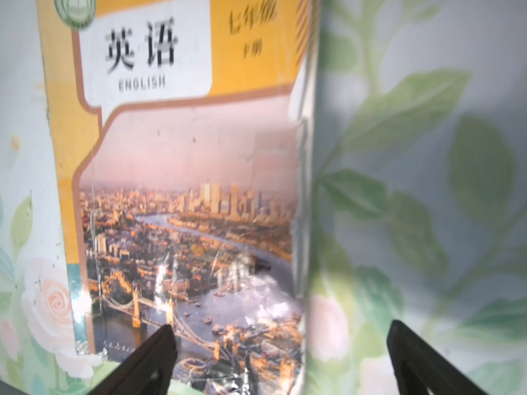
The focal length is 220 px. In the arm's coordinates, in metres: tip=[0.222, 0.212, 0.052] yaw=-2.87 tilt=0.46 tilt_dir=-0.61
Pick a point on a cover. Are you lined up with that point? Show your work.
Cover: pixel (189, 171)
Spot straight below the gripper: (296, 281)
Offset right in the picture ≈ -0.069 m
Offset up in the picture ≈ 0.063 m
Picture right, in the arm's axes = (cos(yaw), sin(yaw)) = (cos(-2.87), sin(-2.87)) = (-0.963, -0.268)
Picture up, in the arm's axes = (-sin(yaw), cos(yaw)) = (0.268, -0.963)
Move = offset right × picture right + offset up × picture up = -0.069 × (-0.963, -0.268) + 0.063 × (0.268, -0.963) = (0.083, -0.042) m
Target = tip + move = (0.222, 0.212) + (0.083, -0.042) = (0.305, 0.170) m
Length of the move = √(0.083² + (-0.042)²) = 0.093 m
Lined up (within 0.02 m)? 0.093 ≥ 0.02, so no
